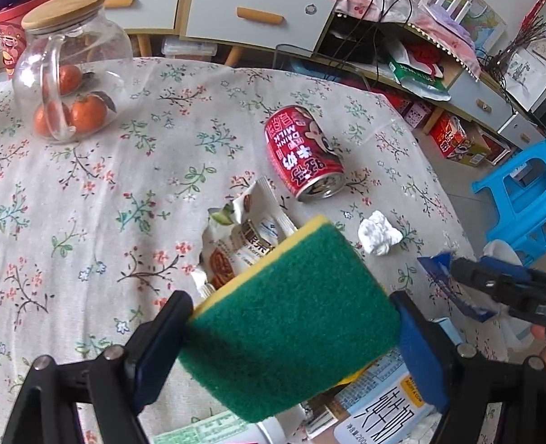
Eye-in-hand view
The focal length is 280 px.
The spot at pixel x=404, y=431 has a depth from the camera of 5in.
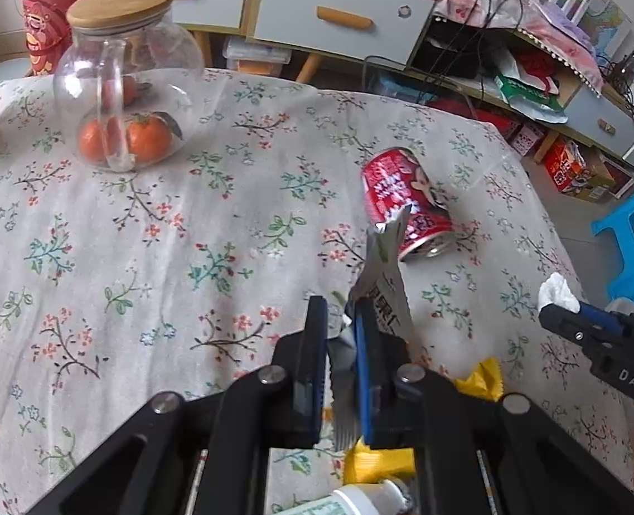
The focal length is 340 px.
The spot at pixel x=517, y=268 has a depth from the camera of 11in.
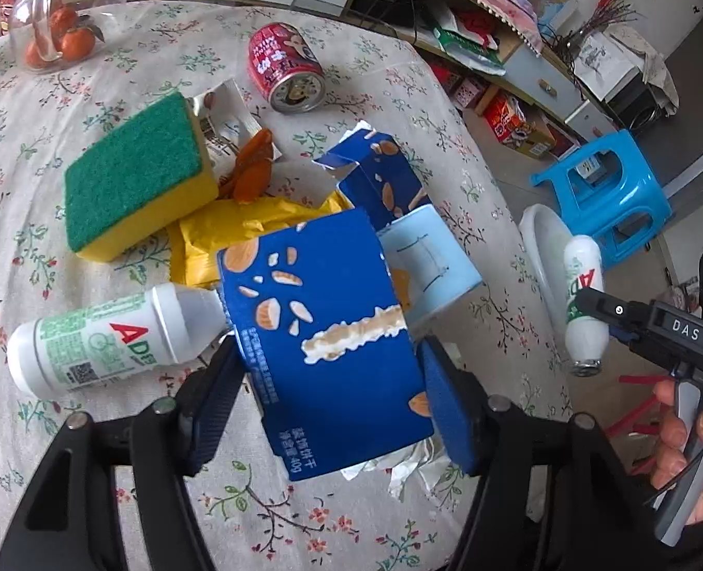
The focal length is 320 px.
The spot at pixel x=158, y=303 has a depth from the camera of 5in.
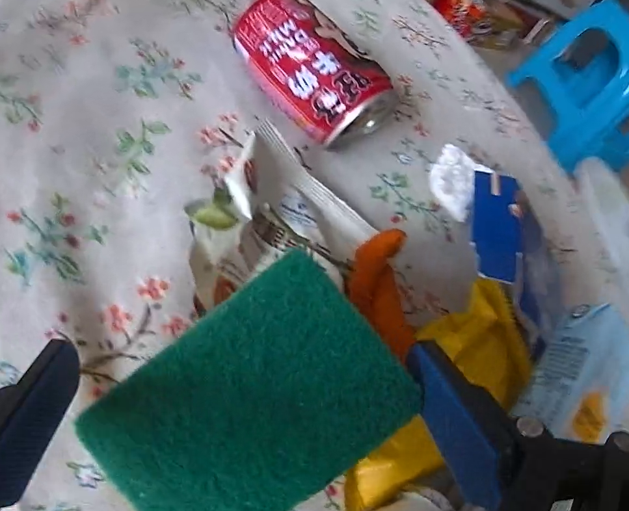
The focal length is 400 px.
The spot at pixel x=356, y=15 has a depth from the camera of 11in.
